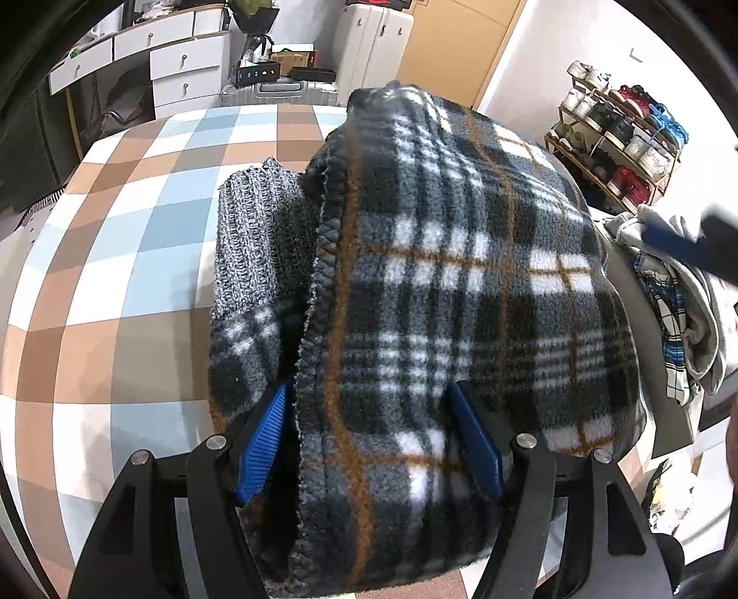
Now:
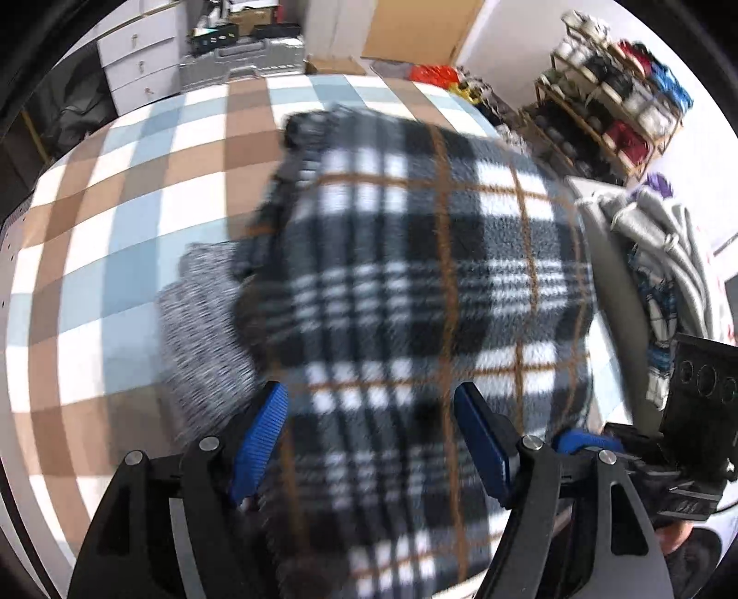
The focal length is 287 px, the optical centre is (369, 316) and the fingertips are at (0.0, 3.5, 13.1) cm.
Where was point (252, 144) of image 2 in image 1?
[301, 147]
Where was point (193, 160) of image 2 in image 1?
[249, 151]
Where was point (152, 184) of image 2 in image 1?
[209, 162]
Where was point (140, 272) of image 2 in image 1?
[189, 222]
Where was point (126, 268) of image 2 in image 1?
[175, 217]
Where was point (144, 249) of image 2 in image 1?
[196, 206]
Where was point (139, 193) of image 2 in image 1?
[194, 167]
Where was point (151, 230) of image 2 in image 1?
[206, 192]
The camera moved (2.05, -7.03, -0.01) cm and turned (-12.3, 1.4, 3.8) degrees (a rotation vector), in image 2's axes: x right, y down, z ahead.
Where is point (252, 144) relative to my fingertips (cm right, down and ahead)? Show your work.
Match in image 1: (301, 147)
Lens distortion: large, but it mostly cancels out here
Corrected for the turn = (301, 147) rotated by (12.3, -1.4, -3.8) degrees = (266, 55)
Disparity in y = 55 - 144 = -89 px
Pixels from centre = 55 - 316 = -261 px
Depth = (focal length * move down - pixels from centre * move ahead) / disparity = (287 * (-7.03) - (-261) * (-0.01)) / (-89) = (-2017.61 - 2.61) / (-89) = -2020.22 / (-89) = 22.7 cm
Right of the camera ≈ -11.5 cm
Down from the camera ≈ -16.9 cm
From the fingertips = (right, down, depth) - fingertips = (-11.5, -16.9, 22.7) - (0.0, 3.5, 13.1) = (-11.5, -20.4, 9.6) cm
Between the fingers? no
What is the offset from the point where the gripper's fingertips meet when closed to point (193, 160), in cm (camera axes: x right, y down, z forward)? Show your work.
Match in image 1: (249, 151)
Lens distortion: large, but it mostly cancels out here
Corrected for the turn = (249, 151) rotated by (12.3, -1.4, -3.8) degrees = (205, 64)
Disparity in y = 64 - 160 = -96 px
Pixels from centre = 64 - 316 = -252 px
Depth = (focal length * move down - pixels from centre * move ahead) / disparity = (287 * (-7.03) - (-252) * (-0.01)) / (-96) = (-2017.61 - 2.52) / (-96) = -2020.13 / (-96) = 21.0 cm
Right of the camera ≈ -17.2 cm
Down from the camera ≈ -15.3 cm
From the fingertips = (right, down, depth) - fingertips = (-17.2, -15.3, 21.0) - (0.0, 3.5, 13.1) = (-17.2, -18.8, 7.9) cm
Between the fingers? no
